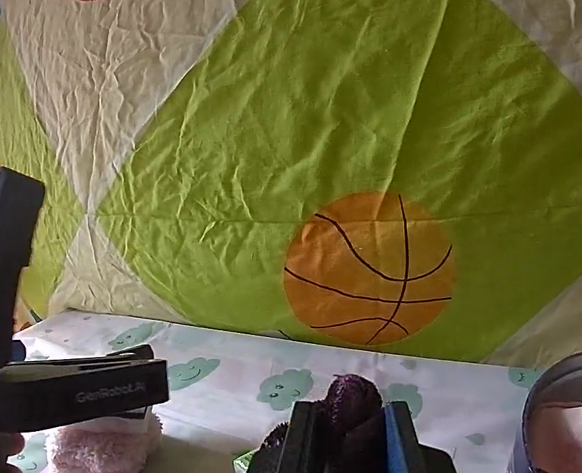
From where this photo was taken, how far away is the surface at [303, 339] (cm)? That's 40.6 centimetres.
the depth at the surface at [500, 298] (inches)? Close to 12.6 inches.
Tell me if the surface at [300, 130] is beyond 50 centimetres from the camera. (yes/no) No.
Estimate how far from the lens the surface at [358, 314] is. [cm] Approximately 36.8 centimetres.
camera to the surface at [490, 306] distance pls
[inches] Looks like 12.8 inches.
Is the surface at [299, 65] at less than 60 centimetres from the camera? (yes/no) Yes.
